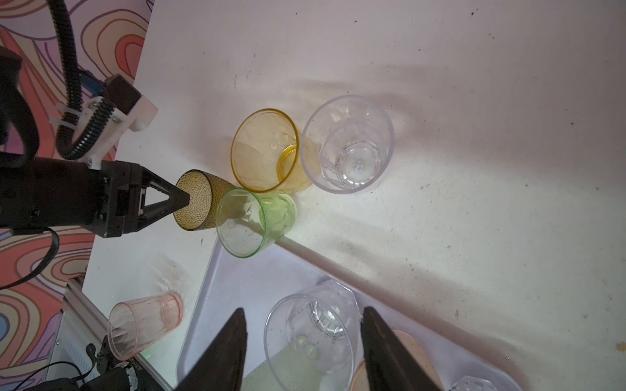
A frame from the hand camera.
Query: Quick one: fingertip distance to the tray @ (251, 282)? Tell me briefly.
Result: I'd put it at 9.8 in.
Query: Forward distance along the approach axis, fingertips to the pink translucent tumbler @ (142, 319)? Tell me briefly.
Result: I'd say 5.7 in.
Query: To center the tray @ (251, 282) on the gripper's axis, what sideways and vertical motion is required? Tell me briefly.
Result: Go 3.0 in left and 6.4 in down.
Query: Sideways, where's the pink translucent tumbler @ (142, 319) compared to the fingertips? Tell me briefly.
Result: 9.3 in left or so.
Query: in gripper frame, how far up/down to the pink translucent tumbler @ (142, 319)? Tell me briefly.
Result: You'd move 8.2 in down.
